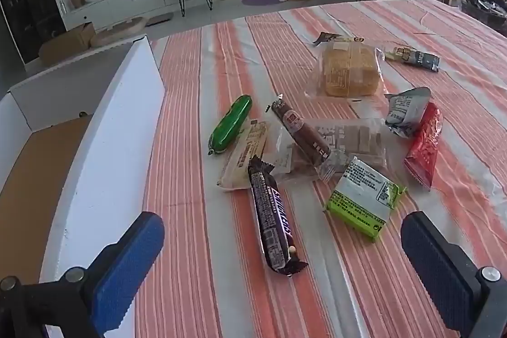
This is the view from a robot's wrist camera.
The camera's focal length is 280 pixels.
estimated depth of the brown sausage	10.1 in
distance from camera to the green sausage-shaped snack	12.2 in
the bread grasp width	2.9 in
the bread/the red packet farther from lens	the bread
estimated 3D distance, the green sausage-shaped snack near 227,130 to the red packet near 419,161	8.1 in
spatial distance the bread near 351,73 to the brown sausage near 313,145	5.0 in
